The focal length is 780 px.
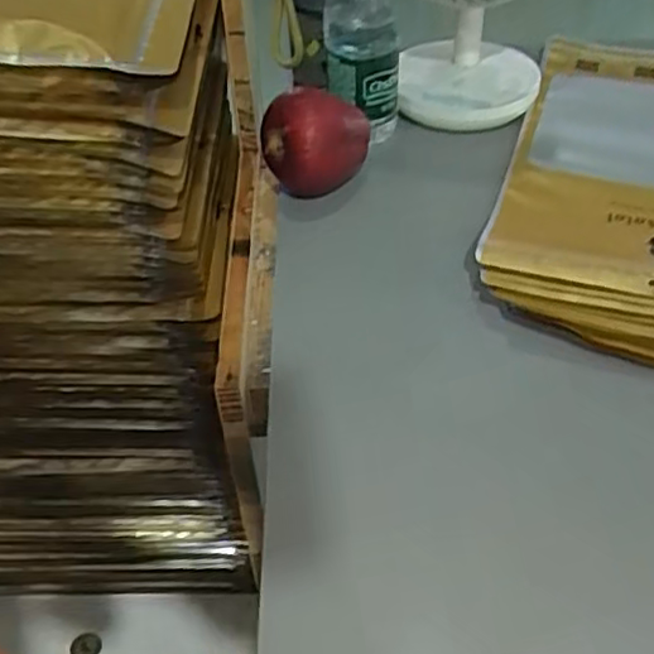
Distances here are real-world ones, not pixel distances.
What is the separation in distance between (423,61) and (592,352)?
0.363 meters

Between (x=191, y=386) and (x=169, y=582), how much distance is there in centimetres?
28.9

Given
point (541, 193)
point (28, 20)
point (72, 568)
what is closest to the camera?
point (28, 20)

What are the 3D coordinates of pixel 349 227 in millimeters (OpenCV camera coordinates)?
(17, -74, 581)

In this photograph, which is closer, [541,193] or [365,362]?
[365,362]

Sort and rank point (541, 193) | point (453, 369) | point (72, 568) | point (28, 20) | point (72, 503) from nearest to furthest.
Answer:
point (28, 20)
point (453, 369)
point (541, 193)
point (72, 503)
point (72, 568)

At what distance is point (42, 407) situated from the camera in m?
0.581

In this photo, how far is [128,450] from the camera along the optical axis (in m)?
0.614

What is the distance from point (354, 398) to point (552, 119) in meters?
0.323

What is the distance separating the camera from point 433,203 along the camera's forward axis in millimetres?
584

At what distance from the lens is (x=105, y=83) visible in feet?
1.350

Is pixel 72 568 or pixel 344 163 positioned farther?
pixel 72 568

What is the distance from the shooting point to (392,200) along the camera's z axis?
59.5 centimetres

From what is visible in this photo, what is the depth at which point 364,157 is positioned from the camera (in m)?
0.624

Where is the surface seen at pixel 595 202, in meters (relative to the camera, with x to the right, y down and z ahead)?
(0.200, -0.093, 0.577)

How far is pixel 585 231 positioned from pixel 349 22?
0.248 meters

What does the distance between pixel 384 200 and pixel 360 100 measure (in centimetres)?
9.2

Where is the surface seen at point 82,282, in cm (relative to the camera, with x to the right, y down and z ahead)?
(-15.7, -2.9, 49.9)

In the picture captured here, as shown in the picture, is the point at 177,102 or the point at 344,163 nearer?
the point at 177,102

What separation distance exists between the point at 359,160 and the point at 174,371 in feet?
0.732

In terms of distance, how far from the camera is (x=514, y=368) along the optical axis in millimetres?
491

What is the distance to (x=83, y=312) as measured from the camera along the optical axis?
51.7 centimetres

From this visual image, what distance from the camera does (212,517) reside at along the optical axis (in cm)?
67.5
